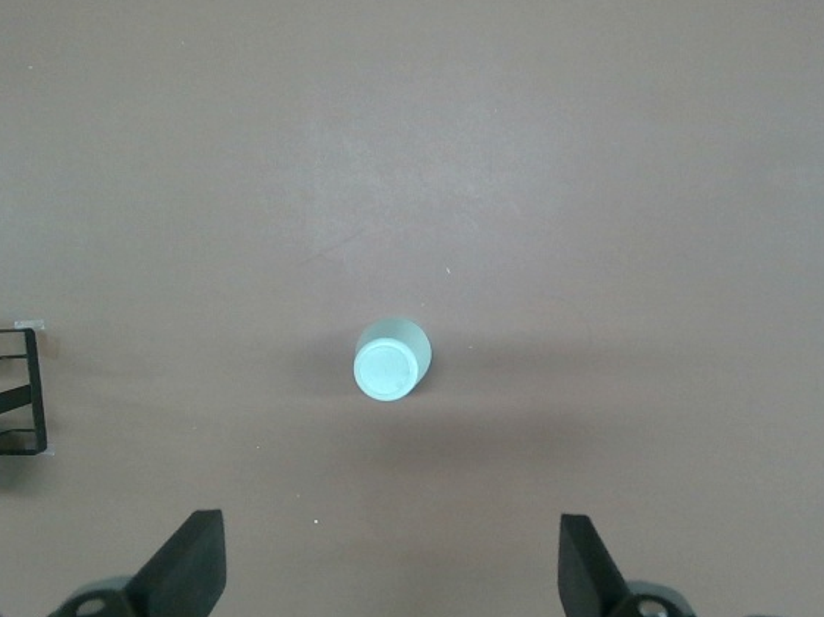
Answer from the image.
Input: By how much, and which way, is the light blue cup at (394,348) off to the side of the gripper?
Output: 21 millimeters to the left
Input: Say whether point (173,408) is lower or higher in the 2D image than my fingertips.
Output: higher
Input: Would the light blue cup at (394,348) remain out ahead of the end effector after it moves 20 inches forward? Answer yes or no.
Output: no
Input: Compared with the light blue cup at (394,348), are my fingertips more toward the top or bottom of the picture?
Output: bottom
